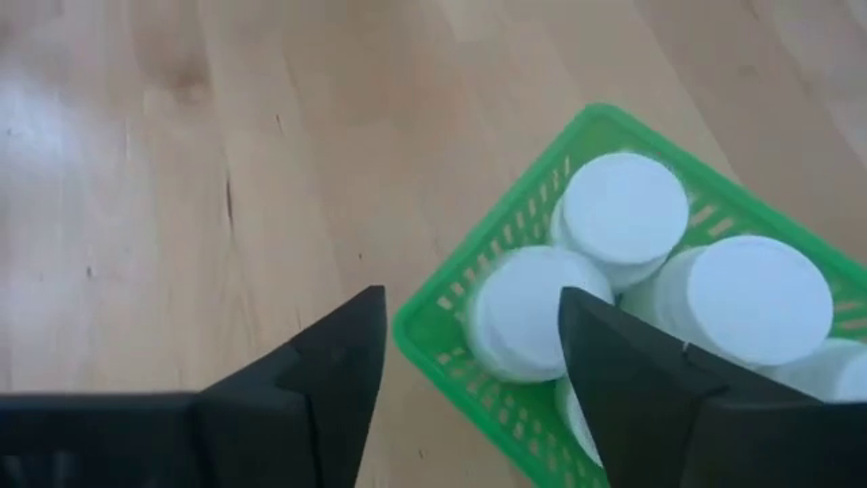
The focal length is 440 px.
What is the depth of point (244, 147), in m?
0.25
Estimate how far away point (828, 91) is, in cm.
20.0
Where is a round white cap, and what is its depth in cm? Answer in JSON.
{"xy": [625, 204], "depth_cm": 13.3}
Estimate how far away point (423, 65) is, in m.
0.24
